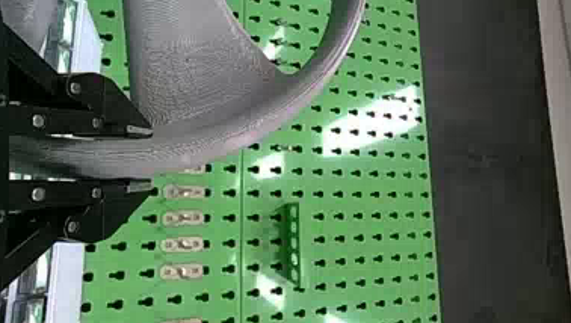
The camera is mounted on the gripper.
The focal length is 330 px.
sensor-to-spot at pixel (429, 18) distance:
100.1 cm.
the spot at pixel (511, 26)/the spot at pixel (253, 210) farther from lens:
The spot at pixel (511, 26).
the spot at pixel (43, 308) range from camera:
40.3 cm.
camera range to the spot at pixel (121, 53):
63.1 cm.
